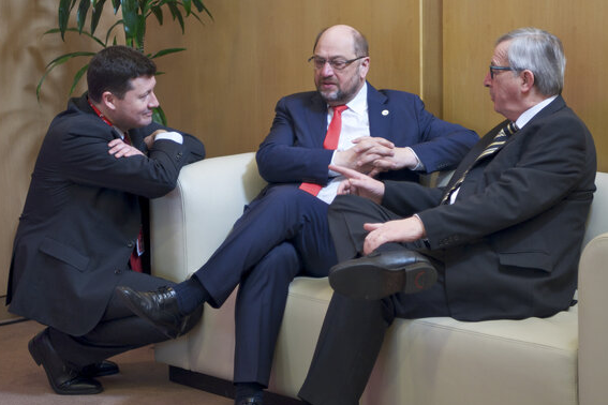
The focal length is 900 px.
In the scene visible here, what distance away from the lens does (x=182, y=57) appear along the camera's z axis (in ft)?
14.5

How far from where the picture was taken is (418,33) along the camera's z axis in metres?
3.38

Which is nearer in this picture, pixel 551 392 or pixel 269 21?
pixel 551 392

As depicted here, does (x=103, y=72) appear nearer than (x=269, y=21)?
Yes

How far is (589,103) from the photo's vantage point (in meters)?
2.96

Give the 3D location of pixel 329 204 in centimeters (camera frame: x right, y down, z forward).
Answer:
(8, 1, 294)

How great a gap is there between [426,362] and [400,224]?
373 mm

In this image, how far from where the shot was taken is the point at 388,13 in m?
3.47

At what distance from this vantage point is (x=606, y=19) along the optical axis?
9.47ft

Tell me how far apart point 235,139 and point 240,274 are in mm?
1581

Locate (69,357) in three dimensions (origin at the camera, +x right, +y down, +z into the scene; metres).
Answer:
(-0.81, 0.53, 3.08)

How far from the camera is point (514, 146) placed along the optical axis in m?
2.52

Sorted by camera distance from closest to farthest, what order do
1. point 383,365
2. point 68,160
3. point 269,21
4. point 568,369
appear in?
point 568,369 → point 383,365 → point 68,160 → point 269,21

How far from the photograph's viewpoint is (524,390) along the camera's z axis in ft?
7.24

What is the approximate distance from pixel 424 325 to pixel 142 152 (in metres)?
1.24

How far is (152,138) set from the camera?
3.23 m

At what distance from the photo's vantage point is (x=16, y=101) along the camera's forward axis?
13.5ft

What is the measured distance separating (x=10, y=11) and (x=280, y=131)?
5.20ft

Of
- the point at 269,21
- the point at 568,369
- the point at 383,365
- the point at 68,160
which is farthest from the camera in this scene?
the point at 269,21

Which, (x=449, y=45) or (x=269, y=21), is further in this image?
(x=269, y=21)

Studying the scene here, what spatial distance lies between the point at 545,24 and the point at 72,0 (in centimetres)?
223

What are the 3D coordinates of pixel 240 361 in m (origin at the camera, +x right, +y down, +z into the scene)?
(-0.19, 0.48, 2.71)

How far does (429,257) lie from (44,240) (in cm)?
131
